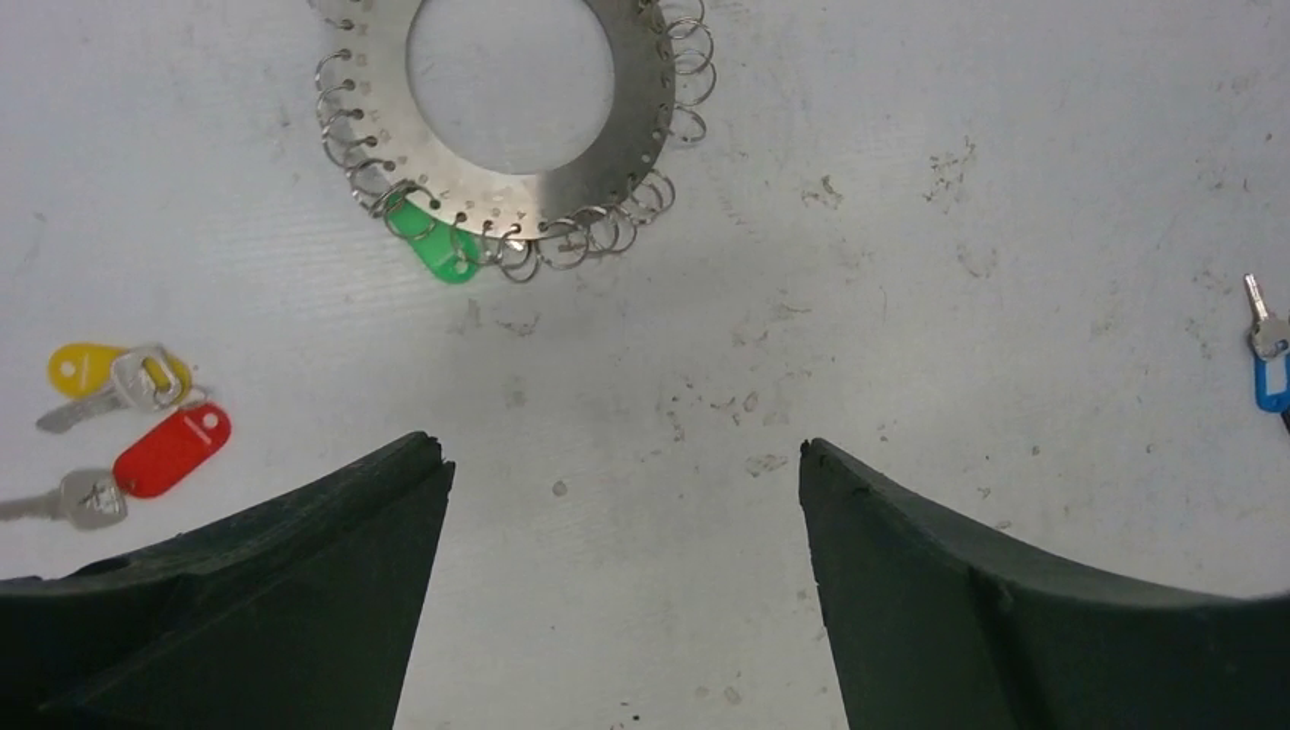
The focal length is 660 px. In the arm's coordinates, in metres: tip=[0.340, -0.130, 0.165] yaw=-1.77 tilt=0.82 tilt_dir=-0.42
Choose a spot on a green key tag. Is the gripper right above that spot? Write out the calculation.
Green key tag: pixel (449, 266)
Where the gripper would land: (556, 380)
Offset right in the image ≈ -0.045 m
Offset up in the image ≈ 0.049 m
Image right, in the arm's axes = (cos(yaw), sin(yaw)) = (cos(-1.77), sin(-1.77)) = (-0.198, -0.980)
Image up, in the arm's axes = (-sin(yaw), cos(yaw)) = (0.980, -0.198)
Move = offset right · image right + offset up · image up = -0.045 · (-0.198, -0.980) + 0.049 · (0.980, -0.198) = (0.057, 0.034) m
New position = tip + move = (0.340, -0.130) + (0.057, 0.034) = (0.397, -0.096) m
Distance to move = √(0.057² + 0.034²) = 0.066 m
Lined up (within 0.02 m)? 0.066 ≥ 0.02, so no
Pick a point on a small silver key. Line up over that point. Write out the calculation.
Small silver key: pixel (87, 501)
Where the gripper would land: (556, 380)
Offset right in the image ≈ -0.190 m
Offset up in the image ≈ -0.046 m
Image right, in the arm's axes = (cos(yaw), sin(yaw)) = (cos(-1.77), sin(-1.77)) = (-0.198, -0.980)
Image up, in the arm's axes = (-sin(yaw), cos(yaw)) = (0.980, -0.198)
Move = offset right · image right + offset up · image up = -0.190 · (-0.198, -0.980) + (-0.046) · (0.980, -0.198) = (-0.007, 0.195) m
New position = tip + move = (0.340, -0.130) + (-0.007, 0.195) = (0.333, 0.065) m
Distance to move = √((-0.007)² + 0.195²) = 0.195 m
Lined up already (within 0.02 m)? 0.195 ≥ 0.02, so no
